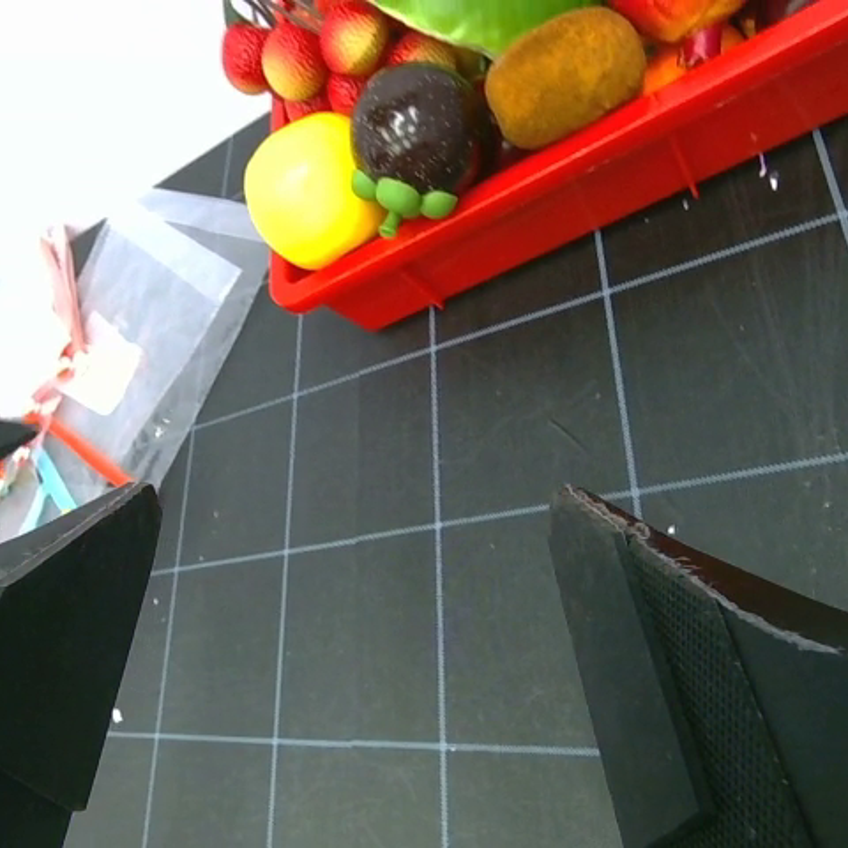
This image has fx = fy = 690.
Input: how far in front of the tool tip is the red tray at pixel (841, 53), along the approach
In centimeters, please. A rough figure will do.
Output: 20cm.
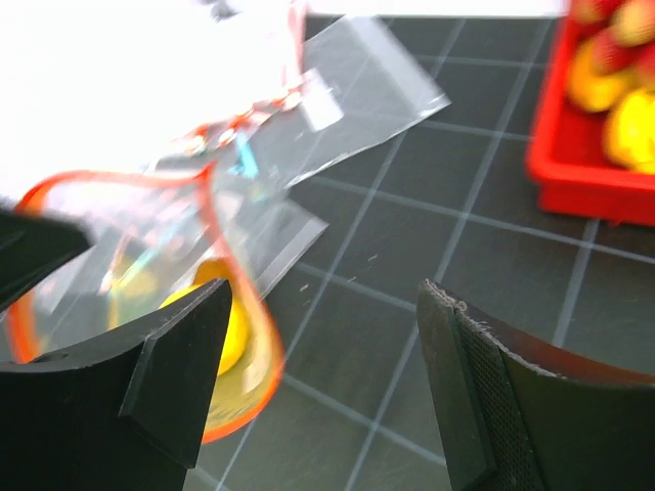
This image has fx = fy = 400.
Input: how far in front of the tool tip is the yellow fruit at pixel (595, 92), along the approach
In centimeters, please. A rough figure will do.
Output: 26cm.
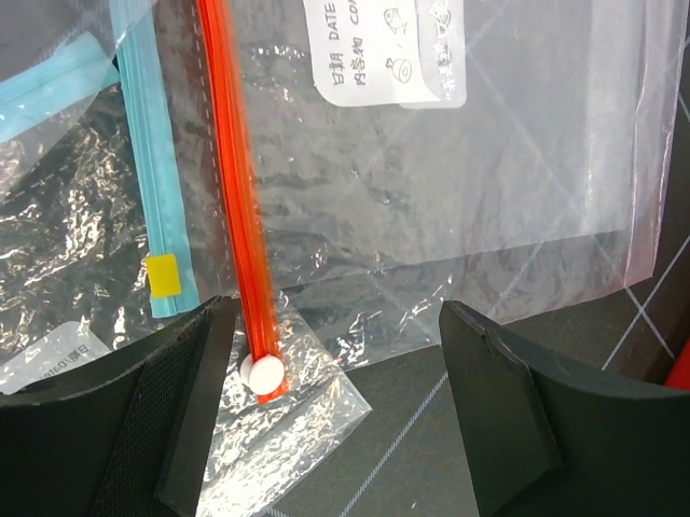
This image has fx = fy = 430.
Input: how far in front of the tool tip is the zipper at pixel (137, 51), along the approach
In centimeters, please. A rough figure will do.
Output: 6cm.
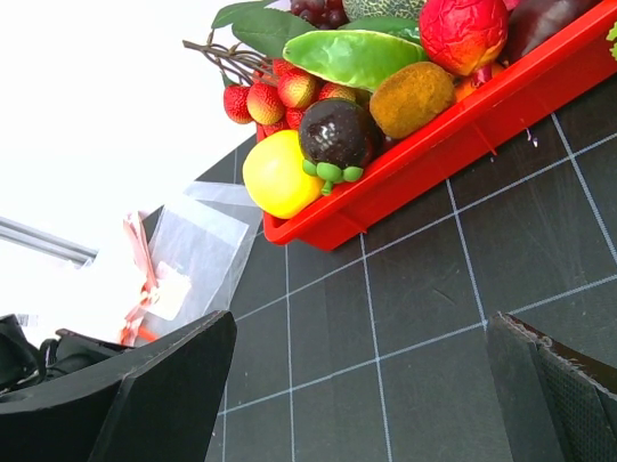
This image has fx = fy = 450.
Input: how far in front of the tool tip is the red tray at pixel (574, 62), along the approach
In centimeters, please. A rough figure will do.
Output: 24cm.
